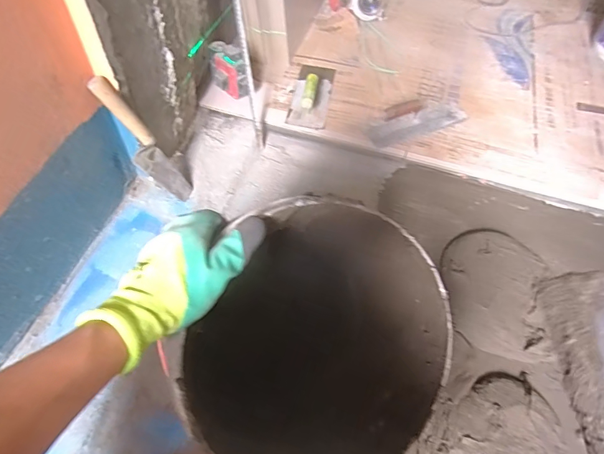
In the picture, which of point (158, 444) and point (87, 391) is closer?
point (87, 391)

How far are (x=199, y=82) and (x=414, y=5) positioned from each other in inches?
30.43

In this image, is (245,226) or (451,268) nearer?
(245,226)

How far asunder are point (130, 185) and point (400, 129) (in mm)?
681

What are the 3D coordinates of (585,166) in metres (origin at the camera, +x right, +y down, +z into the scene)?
(0.710, -0.151, 0.982)

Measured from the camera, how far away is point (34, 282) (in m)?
0.714

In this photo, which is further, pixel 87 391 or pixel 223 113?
pixel 223 113

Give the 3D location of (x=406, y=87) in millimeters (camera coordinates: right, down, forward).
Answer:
(292, -387, 1094)

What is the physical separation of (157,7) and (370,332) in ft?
2.315

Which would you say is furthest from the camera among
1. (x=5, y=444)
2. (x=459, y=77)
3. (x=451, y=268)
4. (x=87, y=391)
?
(x=459, y=77)

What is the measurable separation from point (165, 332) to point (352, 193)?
0.714m

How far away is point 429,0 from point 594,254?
3.204ft

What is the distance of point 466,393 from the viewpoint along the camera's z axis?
28.32 inches

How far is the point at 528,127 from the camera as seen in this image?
107.5 cm

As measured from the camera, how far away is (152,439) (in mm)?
676

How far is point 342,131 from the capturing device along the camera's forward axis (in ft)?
3.386

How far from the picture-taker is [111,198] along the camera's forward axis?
2.825ft

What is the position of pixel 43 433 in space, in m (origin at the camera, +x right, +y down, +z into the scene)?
(-0.165, 0.132, 0.253)

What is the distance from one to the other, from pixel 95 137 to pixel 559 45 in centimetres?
136.6

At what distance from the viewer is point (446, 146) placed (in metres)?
1.024

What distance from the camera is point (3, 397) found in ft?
0.776

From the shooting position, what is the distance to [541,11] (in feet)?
4.404

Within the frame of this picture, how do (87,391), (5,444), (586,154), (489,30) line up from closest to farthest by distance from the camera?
1. (5,444)
2. (87,391)
3. (586,154)
4. (489,30)
